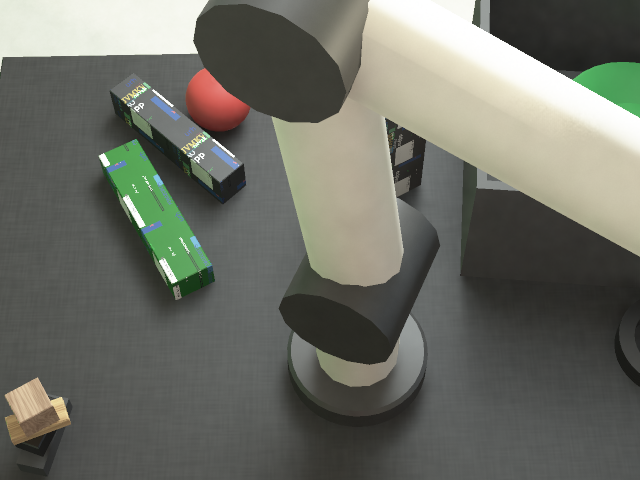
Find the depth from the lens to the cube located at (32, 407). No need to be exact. 1.1 m
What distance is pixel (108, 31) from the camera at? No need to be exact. 2.7 m
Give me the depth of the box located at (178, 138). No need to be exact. 1.3 m
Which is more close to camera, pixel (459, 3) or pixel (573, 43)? pixel (573, 43)
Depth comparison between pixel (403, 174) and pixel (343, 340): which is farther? pixel (403, 174)
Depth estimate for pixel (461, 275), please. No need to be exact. 1.3 m
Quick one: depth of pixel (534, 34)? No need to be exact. 1.4 m
